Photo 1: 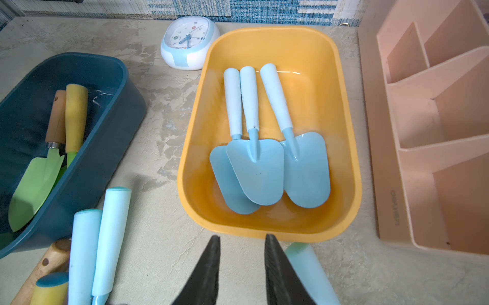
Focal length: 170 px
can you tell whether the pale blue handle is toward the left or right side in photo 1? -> left
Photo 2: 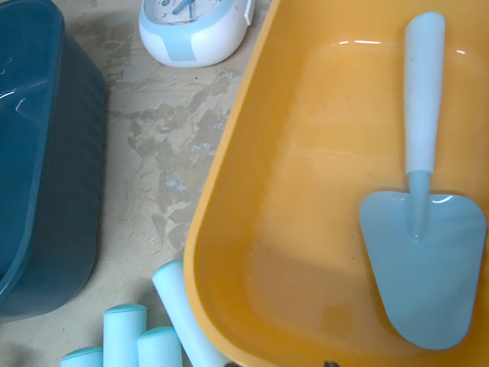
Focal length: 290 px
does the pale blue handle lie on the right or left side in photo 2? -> right
